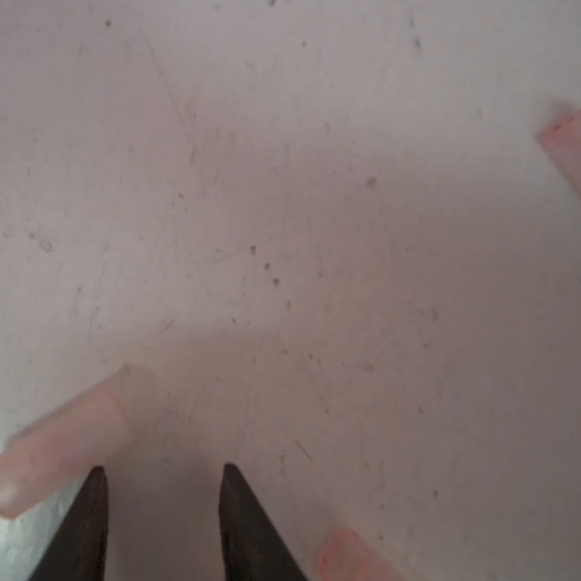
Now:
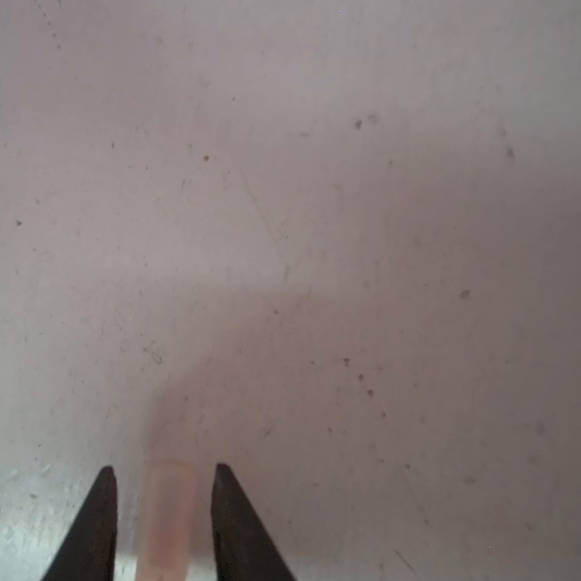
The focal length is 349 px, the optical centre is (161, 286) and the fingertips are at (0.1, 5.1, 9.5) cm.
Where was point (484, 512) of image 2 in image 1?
[381, 398]
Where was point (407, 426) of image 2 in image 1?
[311, 316]
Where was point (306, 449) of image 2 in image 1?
[209, 342]
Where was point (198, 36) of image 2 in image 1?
out of view
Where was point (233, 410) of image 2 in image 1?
[132, 301]
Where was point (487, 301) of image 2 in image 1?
[392, 190]
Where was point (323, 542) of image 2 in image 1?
[224, 438]
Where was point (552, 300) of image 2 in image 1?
[450, 191]
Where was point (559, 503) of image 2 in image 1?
[449, 386]
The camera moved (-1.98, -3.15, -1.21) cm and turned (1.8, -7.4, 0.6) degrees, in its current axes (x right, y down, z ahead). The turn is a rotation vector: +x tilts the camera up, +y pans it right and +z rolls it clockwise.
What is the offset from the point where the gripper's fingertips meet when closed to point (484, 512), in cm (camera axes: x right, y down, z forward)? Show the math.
Same point in image 1: (381, 398)
Lens distortion: small
Corrected for the turn = (381, 398) rotated by (-1.8, 7.4, -0.6) degrees = (454, 419)
Disparity in y = 419 - 512 = -93 px
Pixels from centre = 419 - 286 = 133 px
Depth = (focal length * move down - pixels from centre * move ahead) / disparity = (349 * (-3.15) - 133 * (-1.21)) / (-93) = (-1099.35 - (-160.93)) / (-93) = -938.42 / (-93) = 10.1 cm
Right of the camera ≈ 9.4 cm
Down from the camera ≈ 6.1 cm
Offset = (right, down, depth) - fingertips = (9.4, 6.1, 10.1) - (0.1, 5.1, 9.5) = (9.3, 1.0, 0.6) cm
Between the fingers? no
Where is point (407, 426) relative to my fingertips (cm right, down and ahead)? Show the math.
Same point in image 1: (311, 316)
Lens distortion: small
Corrected for the turn = (311, 316) rotated by (-1.8, 7.4, -0.6) degrees = (369, 328)
Disparity in y = 328 - 426 = -98 px
Pixels from centre = 328 - 286 = 42 px
Depth = (focal length * move down - pixels from centre * move ahead) / disparity = (349 * (-3.15) - 42 * (-1.21)) / (-98) = (-1099.35 - (-50.82)) / (-98) = -1048.53 / (-98) = 10.7 cm
Right of the camera ≈ 7.6 cm
Down from the camera ≈ 4.0 cm
Offset = (right, down, depth) - fingertips = (7.6, 4.0, 10.7) - (0.1, 5.1, 9.5) = (7.5, -1.1, 1.2) cm
Between the fingers? no
